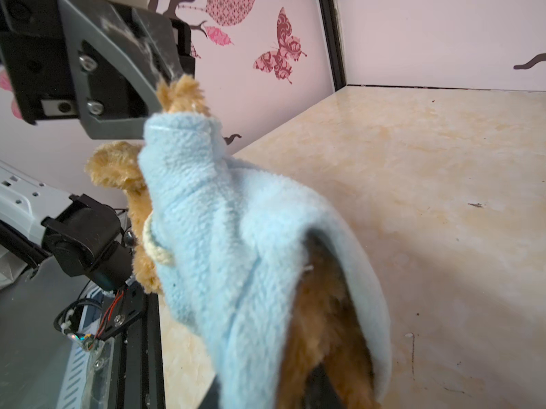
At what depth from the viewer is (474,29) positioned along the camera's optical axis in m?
0.461

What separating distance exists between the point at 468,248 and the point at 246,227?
288 millimetres

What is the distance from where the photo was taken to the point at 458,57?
1.646 ft

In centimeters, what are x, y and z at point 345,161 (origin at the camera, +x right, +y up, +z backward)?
(14.1, 8.0, -45.0)

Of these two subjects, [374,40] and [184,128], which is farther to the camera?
[374,40]

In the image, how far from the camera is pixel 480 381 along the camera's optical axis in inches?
7.21

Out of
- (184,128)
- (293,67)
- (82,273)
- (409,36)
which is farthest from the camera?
(293,67)

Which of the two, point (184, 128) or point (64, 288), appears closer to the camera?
point (184, 128)

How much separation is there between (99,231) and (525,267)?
50.6cm

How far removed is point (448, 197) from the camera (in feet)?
1.017

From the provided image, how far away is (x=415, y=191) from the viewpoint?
1.101ft

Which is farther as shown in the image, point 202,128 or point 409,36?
point 409,36

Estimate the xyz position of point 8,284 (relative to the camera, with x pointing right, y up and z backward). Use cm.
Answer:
(-63.7, -18.0, -55.3)

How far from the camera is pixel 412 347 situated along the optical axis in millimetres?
211

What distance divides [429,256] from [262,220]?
10.45 inches

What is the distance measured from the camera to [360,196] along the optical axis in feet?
1.202

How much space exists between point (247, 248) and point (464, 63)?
2.219ft

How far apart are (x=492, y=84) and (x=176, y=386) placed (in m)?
0.732

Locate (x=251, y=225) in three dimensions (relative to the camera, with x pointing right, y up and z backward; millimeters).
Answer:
(-7, -6, -71)

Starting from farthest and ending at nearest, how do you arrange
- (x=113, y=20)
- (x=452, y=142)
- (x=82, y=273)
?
1. (x=452, y=142)
2. (x=82, y=273)
3. (x=113, y=20)

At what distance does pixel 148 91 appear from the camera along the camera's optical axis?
98 millimetres

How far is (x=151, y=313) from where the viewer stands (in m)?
0.343

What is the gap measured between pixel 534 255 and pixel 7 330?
789 mm
